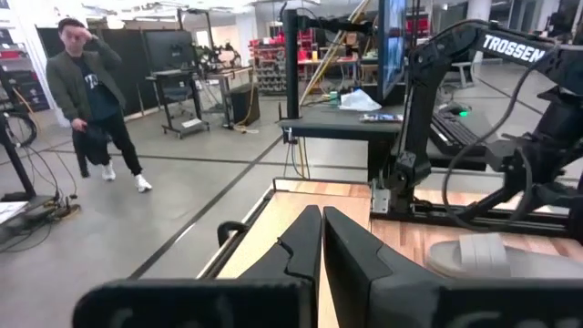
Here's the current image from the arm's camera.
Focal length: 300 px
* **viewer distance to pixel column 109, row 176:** 3.0 meters
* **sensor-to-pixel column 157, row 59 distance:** 3.7 meters
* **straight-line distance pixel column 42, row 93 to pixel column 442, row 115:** 6.1 meters
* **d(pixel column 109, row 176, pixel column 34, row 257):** 1.1 meters
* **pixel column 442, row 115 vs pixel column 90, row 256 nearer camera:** pixel column 442, row 115
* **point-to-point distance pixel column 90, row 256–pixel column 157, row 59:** 2.6 meters
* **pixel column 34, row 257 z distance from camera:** 2.0 meters
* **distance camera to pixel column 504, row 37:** 0.5 meters
